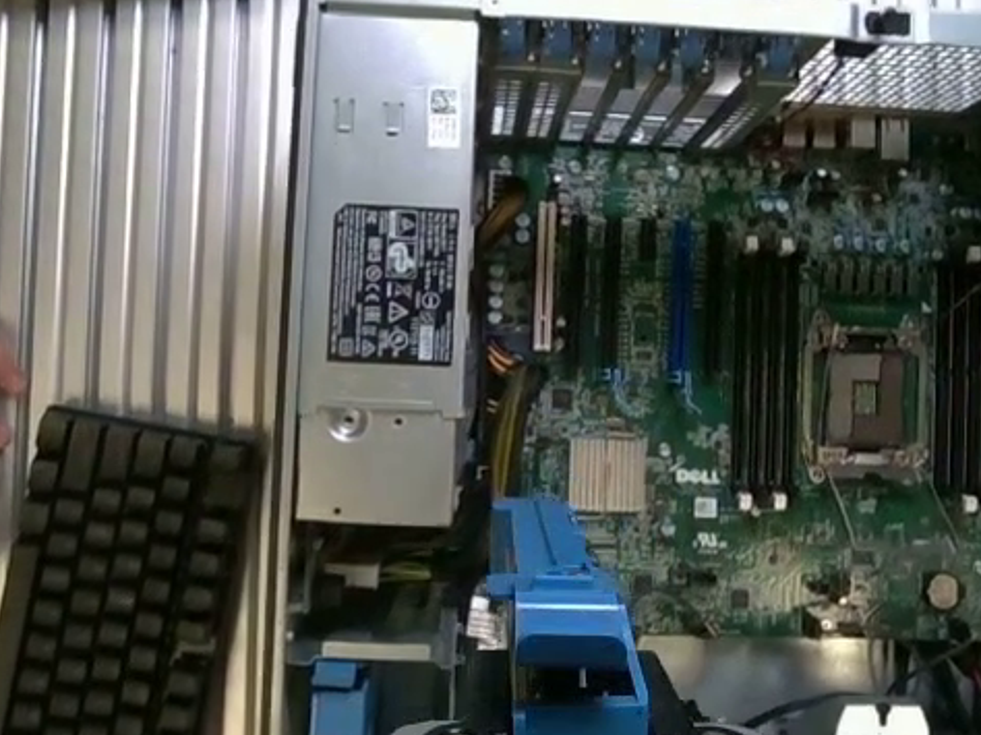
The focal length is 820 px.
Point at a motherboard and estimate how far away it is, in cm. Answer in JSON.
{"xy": [762, 330], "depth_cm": 48.4}
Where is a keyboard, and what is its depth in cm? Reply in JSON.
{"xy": [110, 651], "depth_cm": 44.8}
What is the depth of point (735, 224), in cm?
48.7
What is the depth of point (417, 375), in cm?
32.9
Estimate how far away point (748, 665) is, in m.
0.48
